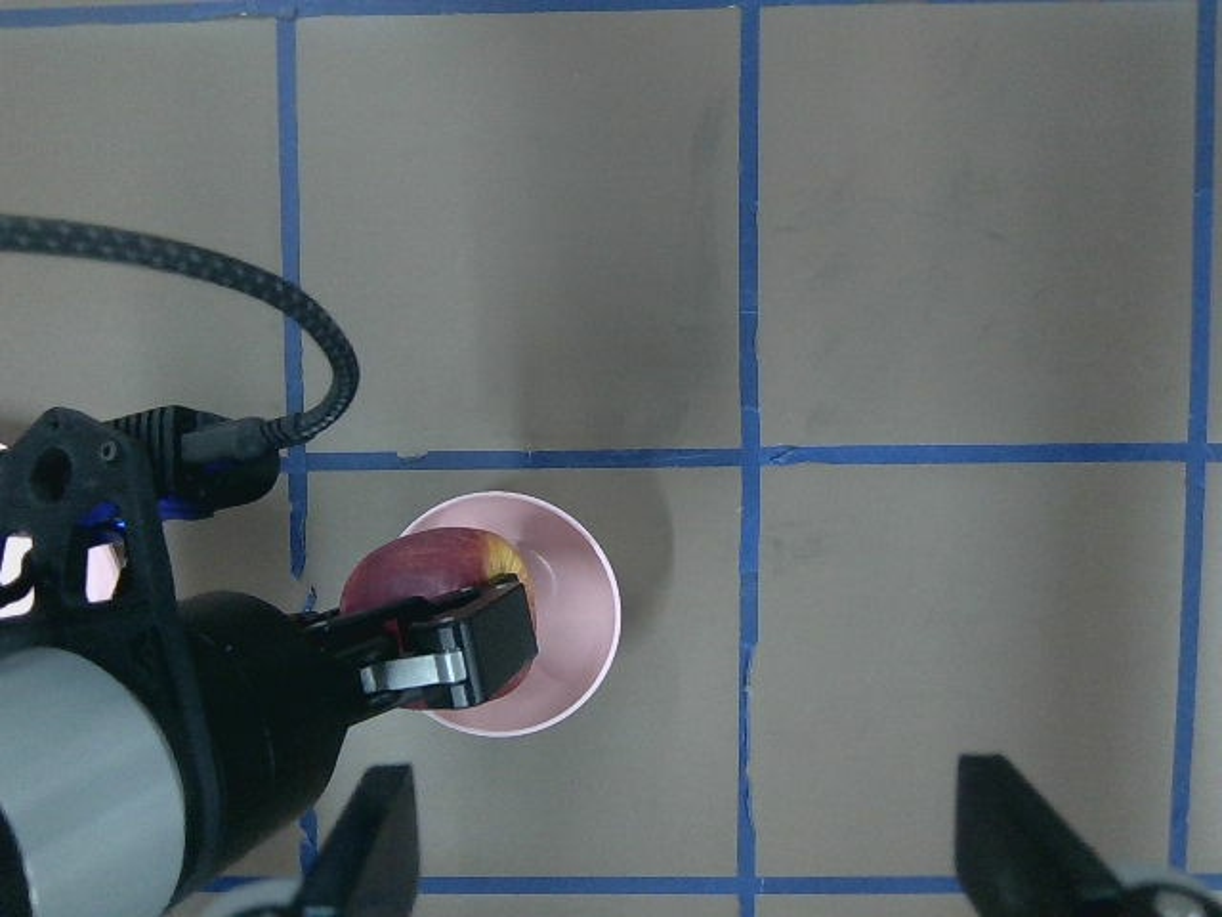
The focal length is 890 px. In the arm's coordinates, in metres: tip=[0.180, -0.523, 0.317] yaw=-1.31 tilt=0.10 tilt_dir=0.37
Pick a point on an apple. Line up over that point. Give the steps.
Apple: at (440, 562)
Where the gripper would land: (650, 565)
Gap right in the image: about -0.078 m
Gap up in the image: about 0.022 m
Image right, in the arm's axes = (cos(yaw), sin(yaw)) = (cos(-1.31), sin(-1.31)) = (0.258, -0.966)
Image up, in the arm's axes = (-sin(yaw), cos(yaw)) = (0.966, 0.258)
Move = gap right * image right + gap up * image up = -0.078 * (0.258, -0.966) + 0.022 * (0.966, 0.258) = (0.001, 0.081) m
New position = tip + move = (0.180, -0.523) + (0.001, 0.081) = (0.181, -0.442) m
Length of the move = sqrt(0.001^2 + 0.081^2) = 0.081 m
Lined up already (within 0.02 m)? 0.081 >= 0.02, so no
